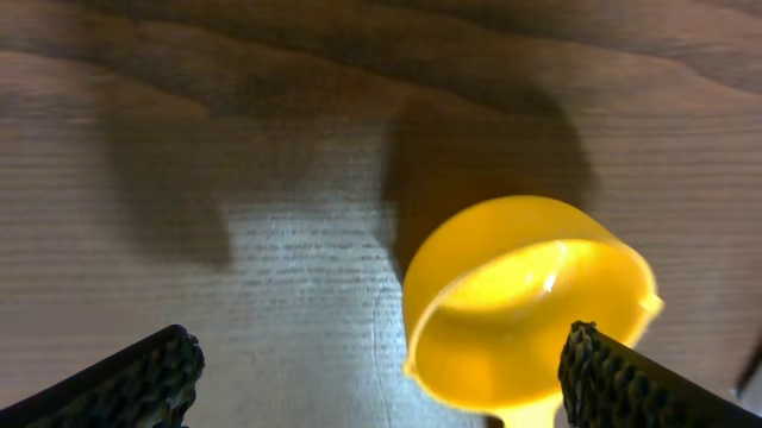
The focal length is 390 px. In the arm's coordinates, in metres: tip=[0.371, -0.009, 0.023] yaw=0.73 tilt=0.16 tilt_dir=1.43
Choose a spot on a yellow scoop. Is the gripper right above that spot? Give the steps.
Yellow scoop: at (522, 269)
Going straight down, the gripper lands at: (369, 287)
Gap right in the picture ≈ 0.049 m
Gap up in the picture ≈ 0.006 m
Picture right, in the arm's axes = (cos(yaw), sin(yaw)) = (cos(0.73), sin(0.73)) = (0.745, 0.667)
Picture up, in the arm's axes = (-sin(yaw), cos(yaw)) = (-0.667, 0.745)
Move = gap right × picture right + gap up × picture up = 0.049 × (0.745, 0.667) + 0.006 × (-0.667, 0.745) = (0.033, 0.037) m
New position = tip + move = (0.371, -0.009) + (0.033, 0.037) = (0.404, 0.028) m
Length of the move = √(0.033² + 0.037²) = 0.050 m
Lined up (within 0.02 m)? 0.050 ≥ 0.02, so no
